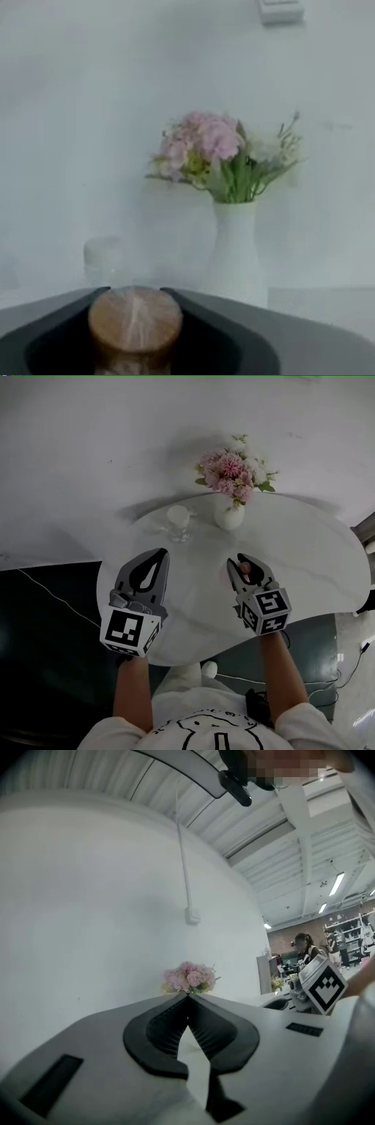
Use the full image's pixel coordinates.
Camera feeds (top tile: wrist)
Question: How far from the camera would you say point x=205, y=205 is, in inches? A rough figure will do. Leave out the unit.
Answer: 18

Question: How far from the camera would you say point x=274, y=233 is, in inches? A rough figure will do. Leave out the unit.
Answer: 16

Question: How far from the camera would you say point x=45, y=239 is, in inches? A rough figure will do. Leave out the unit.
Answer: 23

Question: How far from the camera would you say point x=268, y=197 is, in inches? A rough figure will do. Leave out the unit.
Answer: 16

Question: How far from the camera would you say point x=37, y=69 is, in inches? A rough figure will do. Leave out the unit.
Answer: 21

